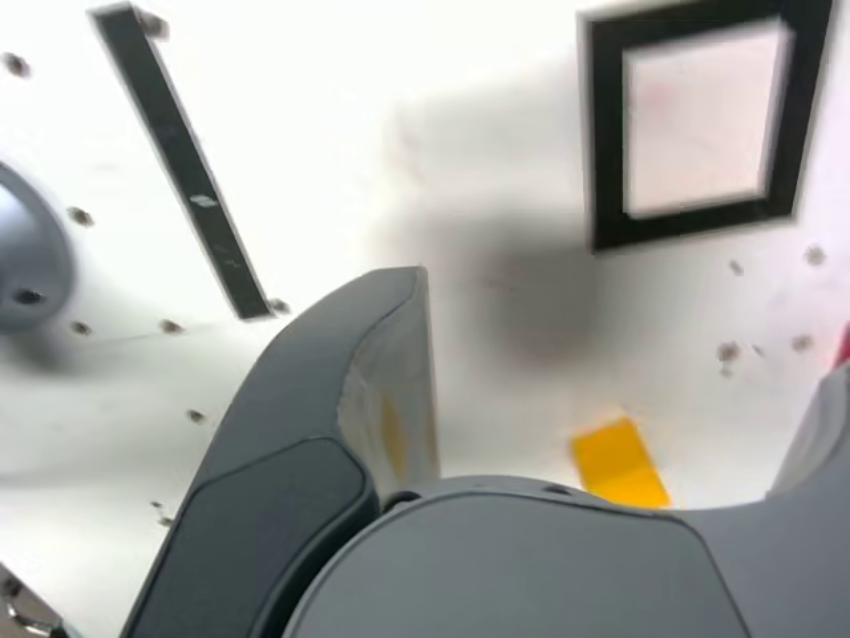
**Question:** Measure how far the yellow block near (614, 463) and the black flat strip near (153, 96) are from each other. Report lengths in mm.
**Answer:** 301 millimetres

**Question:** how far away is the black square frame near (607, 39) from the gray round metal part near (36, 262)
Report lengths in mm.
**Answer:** 282 millimetres

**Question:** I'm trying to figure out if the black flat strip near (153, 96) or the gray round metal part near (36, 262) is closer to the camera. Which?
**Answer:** The black flat strip

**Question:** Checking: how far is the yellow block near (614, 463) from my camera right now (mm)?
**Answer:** 302 millimetres

